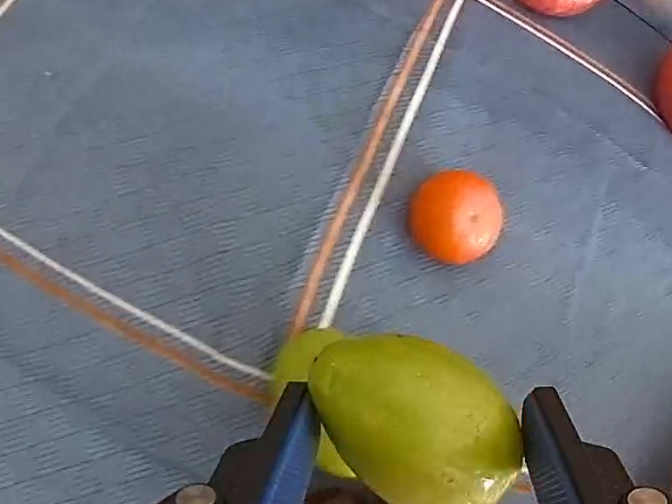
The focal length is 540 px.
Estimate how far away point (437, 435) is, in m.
0.099
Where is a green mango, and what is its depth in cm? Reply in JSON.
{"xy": [416, 428], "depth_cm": 9.8}
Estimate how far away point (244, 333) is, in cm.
17.9
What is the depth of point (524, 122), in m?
0.247
